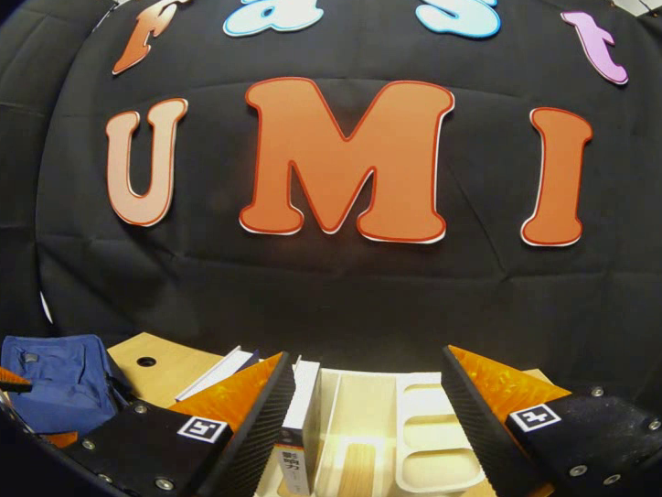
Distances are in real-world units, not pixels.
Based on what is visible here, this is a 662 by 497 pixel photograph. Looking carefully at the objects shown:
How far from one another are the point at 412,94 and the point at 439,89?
0.048m

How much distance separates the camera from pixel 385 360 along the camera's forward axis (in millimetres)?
577

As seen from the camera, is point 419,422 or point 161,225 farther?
point 161,225

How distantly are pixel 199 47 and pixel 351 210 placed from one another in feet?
1.807

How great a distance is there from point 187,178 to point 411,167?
1.382 ft

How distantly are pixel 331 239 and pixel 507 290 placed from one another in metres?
0.348

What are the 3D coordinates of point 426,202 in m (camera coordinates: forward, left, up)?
(0.442, -0.152, 0.081)

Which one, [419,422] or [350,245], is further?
[350,245]

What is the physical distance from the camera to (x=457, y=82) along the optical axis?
0.390 meters

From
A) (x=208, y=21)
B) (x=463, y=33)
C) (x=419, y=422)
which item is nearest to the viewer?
(x=419, y=422)

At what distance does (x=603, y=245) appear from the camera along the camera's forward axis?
41.2cm

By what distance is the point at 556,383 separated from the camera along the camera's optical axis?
52.8 centimetres

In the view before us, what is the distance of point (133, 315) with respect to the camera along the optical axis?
0.692 metres

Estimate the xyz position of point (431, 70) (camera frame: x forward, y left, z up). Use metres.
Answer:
(0.395, -0.169, 0.346)

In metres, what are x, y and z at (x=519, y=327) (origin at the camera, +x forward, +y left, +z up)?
(0.495, -0.385, -0.196)

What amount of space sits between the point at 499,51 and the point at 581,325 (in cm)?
69.8

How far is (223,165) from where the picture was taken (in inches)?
19.37

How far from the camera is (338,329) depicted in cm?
56.3

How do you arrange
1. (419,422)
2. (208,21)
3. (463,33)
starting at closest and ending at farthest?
(419,422) < (463,33) < (208,21)

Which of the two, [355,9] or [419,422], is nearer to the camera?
[419,422]

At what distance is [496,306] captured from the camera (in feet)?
1.596

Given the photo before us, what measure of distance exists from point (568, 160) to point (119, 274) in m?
1.071

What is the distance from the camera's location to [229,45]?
447 mm
